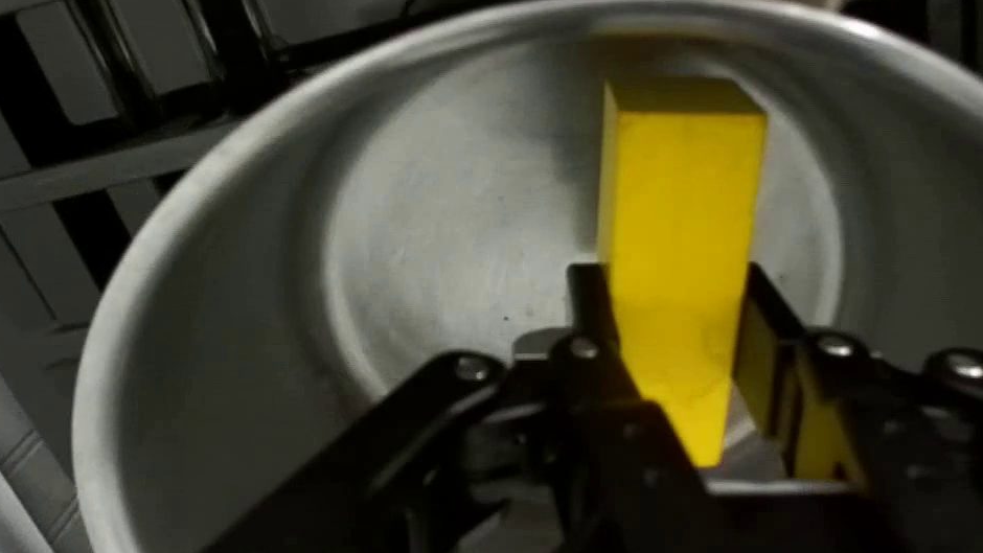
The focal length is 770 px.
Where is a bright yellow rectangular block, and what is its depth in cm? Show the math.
Location: (683, 129)
Endpoints: (604, 265), (745, 275)
Size in the image = √((745 − 604)² + (275 − 265)²) = 141 px
Actual size ≈ 2.9 cm
Distance from the camera = focal length × actual size ÷ size in the image = 770 × 2.9 ÷ 141 = 15.8 cm
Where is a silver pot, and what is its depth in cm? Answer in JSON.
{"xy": [362, 242], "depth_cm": 21.6}
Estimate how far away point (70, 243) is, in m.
0.23
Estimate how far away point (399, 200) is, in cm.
21.4
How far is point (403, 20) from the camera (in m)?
0.23
